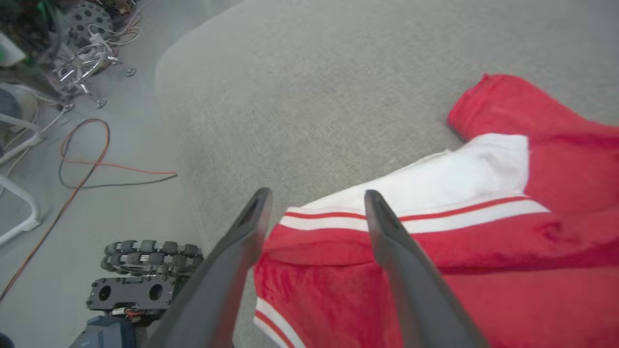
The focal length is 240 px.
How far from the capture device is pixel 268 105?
0.242m

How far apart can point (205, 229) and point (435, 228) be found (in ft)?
0.601

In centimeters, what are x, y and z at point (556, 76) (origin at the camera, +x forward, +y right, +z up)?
(16.4, 18.2, 7.1)

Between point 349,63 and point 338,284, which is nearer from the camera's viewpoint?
point 338,284

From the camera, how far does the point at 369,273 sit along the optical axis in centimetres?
13.8

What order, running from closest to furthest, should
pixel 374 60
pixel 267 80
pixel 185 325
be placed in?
pixel 185 325 → pixel 374 60 → pixel 267 80

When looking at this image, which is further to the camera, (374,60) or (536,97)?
(374,60)

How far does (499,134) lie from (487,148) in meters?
0.013

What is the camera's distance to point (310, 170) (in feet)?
0.621

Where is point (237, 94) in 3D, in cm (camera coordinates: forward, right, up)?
(26.9, -8.0, 8.9)

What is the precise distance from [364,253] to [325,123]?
11.3 centimetres

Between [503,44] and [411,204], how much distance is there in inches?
6.56

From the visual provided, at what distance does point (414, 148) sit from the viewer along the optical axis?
0.169 m

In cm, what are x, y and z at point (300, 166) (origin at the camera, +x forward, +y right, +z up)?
(19.5, -0.6, 0.5)

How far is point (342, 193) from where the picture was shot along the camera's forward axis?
0.168 meters

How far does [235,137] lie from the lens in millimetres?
241

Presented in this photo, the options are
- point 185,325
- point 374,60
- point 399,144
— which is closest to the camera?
point 185,325

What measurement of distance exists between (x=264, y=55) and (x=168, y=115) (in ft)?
0.474

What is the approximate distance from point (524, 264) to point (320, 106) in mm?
177

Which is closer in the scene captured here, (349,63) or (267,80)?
(349,63)

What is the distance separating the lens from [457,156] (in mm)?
150

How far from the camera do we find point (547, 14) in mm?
197

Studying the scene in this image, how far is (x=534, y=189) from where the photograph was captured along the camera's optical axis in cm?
13.4
